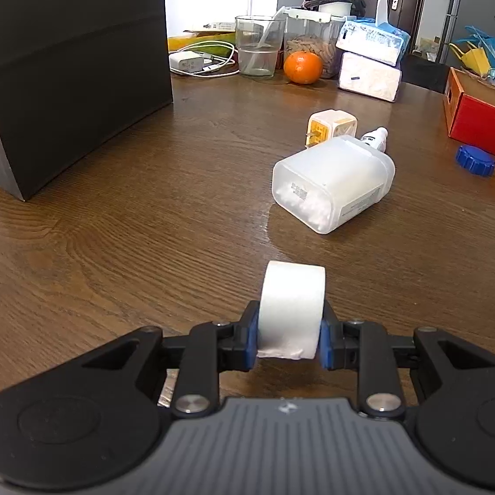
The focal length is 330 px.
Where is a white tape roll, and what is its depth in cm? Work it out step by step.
Location: (294, 288)
Opposite edges: (285, 358), (296, 263)
Size in pixels = sqrt((296 - 285)^2 + (358 - 263)^2) = 96 px
Physical size ≈ 4.0 cm
Depth = focal length * physical size / size in pixels = 330 * 4.0 / 96 = 13.8 cm
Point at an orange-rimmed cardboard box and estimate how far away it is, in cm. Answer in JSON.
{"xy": [487, 117], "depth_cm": 38.0}
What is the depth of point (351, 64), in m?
0.48
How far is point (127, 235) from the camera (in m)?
0.23
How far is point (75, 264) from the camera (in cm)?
19.9
